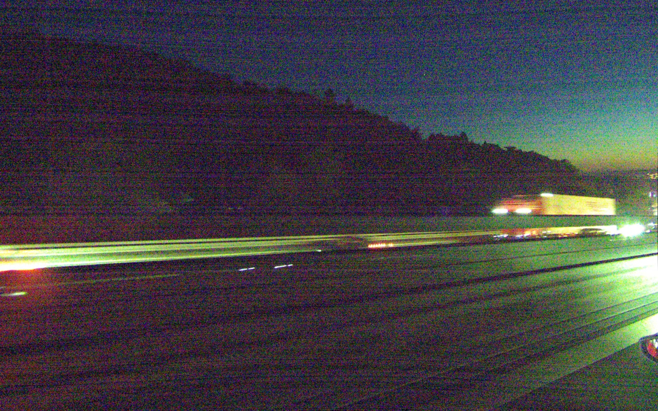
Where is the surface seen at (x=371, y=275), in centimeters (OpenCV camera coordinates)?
(35, 57, 295)

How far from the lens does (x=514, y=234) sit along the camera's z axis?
4.50 m

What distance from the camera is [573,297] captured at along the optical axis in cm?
568

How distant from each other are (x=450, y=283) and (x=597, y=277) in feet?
10.9

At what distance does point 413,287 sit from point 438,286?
625 millimetres

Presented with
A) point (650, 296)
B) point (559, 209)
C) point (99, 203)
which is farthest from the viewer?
point (99, 203)

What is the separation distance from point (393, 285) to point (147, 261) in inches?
78.9

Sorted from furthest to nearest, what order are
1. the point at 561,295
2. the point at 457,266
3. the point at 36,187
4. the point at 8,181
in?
the point at 36,187 → the point at 8,181 → the point at 561,295 → the point at 457,266

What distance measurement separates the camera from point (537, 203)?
86.0 ft

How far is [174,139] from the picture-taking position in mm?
77187

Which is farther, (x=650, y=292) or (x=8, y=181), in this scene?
(x=8, y=181)

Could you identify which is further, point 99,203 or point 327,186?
point 327,186

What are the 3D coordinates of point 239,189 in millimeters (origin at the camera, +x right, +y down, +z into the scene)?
(-19884, -3790, 72755)

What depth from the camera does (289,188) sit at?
48406 mm

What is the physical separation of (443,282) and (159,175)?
4446 centimetres

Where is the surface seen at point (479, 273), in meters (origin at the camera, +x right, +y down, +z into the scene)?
(1.64, 0.70, 3.74)

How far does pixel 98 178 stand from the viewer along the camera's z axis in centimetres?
3641

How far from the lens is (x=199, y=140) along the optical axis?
7868cm

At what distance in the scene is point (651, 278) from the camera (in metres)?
7.21

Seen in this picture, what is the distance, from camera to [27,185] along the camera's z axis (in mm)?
56996

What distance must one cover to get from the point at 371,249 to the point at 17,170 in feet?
247

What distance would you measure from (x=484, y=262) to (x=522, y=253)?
0.79 m

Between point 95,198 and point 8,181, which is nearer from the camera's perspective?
point 95,198
